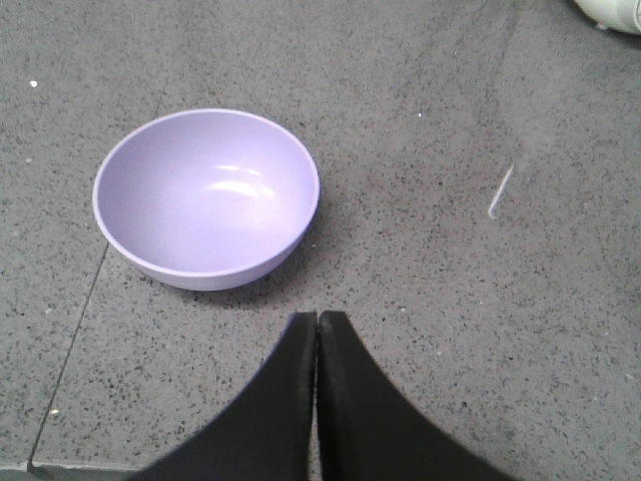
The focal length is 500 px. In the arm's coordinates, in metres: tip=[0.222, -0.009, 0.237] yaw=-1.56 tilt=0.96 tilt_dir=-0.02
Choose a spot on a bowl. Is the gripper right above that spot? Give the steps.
Bowl: pixel (205, 194)
Spot straight below the gripper: (297, 463)
Offset right in the image ≈ -0.069 m
Offset up in the image ≈ 0.169 m
Image right, in the arm's axes = (cos(yaw), sin(yaw)) = (cos(-1.56), sin(-1.56)) = (0.011, -1.000)
Image up, in the arm's axes = (-sin(yaw), cos(yaw)) = (1.000, 0.011)
Move = offset right × image right + offset up × image up = -0.069 × (0.011, -1.000) + 0.169 × (1.000, 0.011) = (0.168, 0.071) m
Target = tip + move = (0.222, -0.009) + (0.168, 0.071) = (0.390, 0.062) m
Distance to move = √(0.168² + 0.071²) = 0.182 m
Lined up (within 0.02 m)? 0.182 ≥ 0.02, so no
